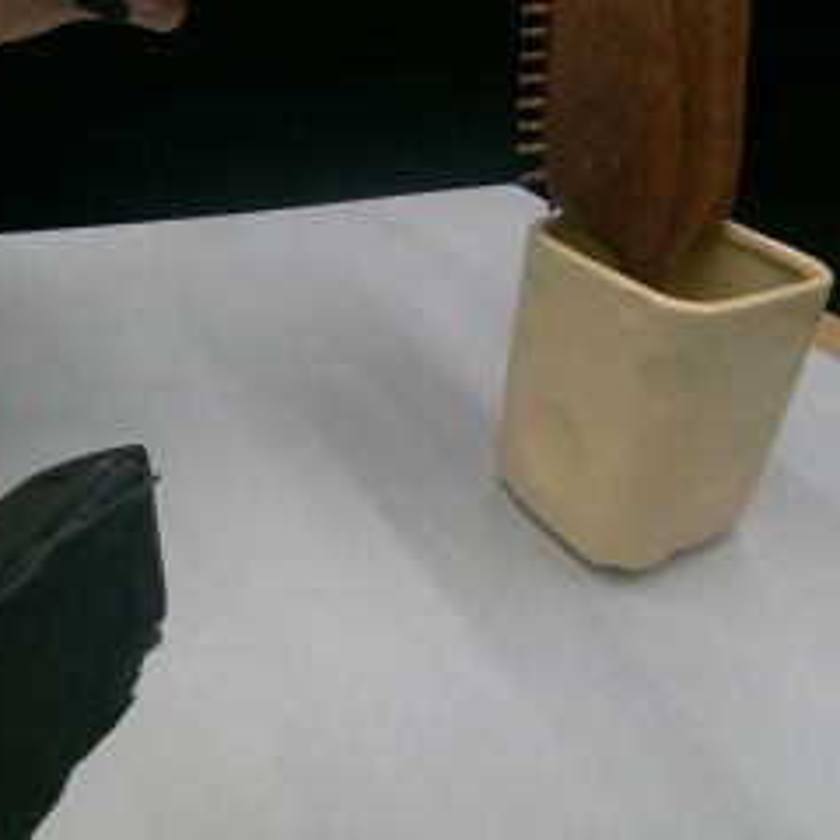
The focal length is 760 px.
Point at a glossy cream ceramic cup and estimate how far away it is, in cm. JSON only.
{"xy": [652, 376], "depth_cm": 22.3}
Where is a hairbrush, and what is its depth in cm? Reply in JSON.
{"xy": [631, 64], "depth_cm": 22.6}
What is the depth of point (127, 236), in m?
0.481
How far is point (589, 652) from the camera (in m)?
0.243
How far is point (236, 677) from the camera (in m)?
0.225
